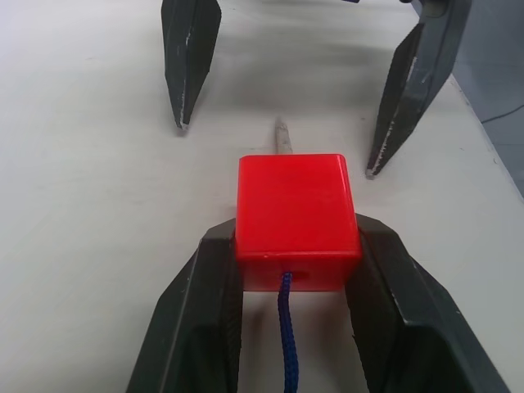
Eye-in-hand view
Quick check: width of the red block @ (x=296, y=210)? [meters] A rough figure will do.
0.03 m
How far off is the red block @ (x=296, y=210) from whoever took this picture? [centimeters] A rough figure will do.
8 cm
